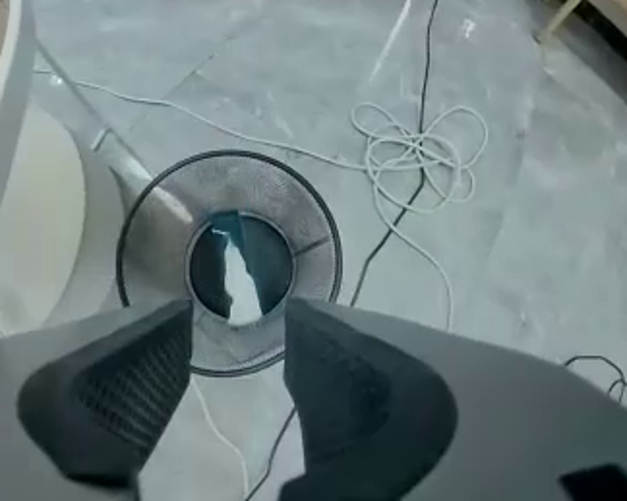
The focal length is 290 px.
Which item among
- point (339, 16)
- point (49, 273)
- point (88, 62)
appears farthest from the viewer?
point (339, 16)

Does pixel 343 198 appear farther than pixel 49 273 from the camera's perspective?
Yes

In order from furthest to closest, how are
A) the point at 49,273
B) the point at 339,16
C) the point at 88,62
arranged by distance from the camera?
the point at 339,16 → the point at 88,62 → the point at 49,273

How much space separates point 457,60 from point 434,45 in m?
0.082

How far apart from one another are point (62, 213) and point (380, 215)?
574 mm

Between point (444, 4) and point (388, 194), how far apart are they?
74.8 cm

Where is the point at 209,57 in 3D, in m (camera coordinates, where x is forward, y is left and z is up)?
(0.577, 0.248, 0.474)

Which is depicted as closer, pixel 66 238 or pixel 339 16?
pixel 66 238

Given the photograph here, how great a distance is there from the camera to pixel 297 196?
35.4cm

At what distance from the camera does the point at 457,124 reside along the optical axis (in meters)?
0.681

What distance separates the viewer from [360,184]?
616 millimetres

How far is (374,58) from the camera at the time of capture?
0.658 m

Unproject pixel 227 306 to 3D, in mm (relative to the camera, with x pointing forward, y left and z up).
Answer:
(537, 154, -108)

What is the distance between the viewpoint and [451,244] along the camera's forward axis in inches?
25.32

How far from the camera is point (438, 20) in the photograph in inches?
28.47

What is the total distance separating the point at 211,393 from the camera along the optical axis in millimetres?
526

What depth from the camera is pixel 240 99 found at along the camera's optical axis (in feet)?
1.912

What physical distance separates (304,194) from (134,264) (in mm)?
218

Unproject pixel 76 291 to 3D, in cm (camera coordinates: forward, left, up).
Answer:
(35.2, 33.5, -8.4)

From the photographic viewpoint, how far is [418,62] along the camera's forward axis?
2.241ft

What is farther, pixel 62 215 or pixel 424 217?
pixel 424 217

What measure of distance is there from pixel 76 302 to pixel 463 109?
0.938 m

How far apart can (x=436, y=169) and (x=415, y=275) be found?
0.245m
